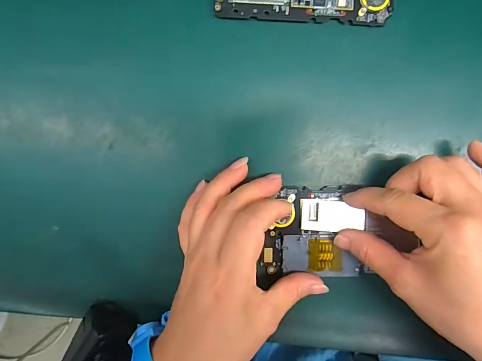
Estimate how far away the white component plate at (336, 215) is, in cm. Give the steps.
Edges: (300, 215), (365, 215)
Actual span ≈ 4.7 cm
Span in the image = 365 - 300 = 65 px
Focal length ≈ 340 px
Depth = focal length · actual span / span in the image = 340 · 4.7 / 65 = 24.6 cm
